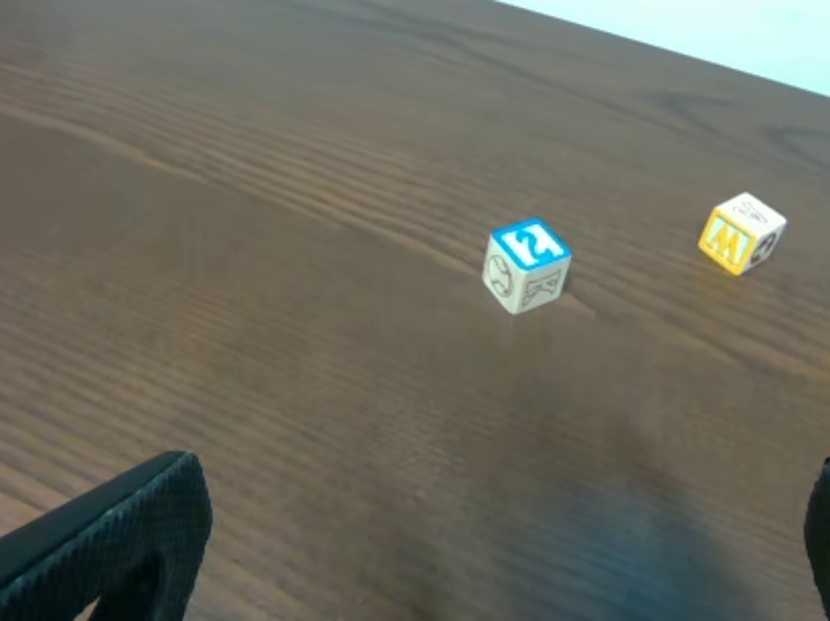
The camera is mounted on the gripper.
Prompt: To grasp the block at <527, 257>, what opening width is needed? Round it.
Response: Approx. 4 cm.

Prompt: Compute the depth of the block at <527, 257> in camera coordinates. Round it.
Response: Approx. 30 cm.

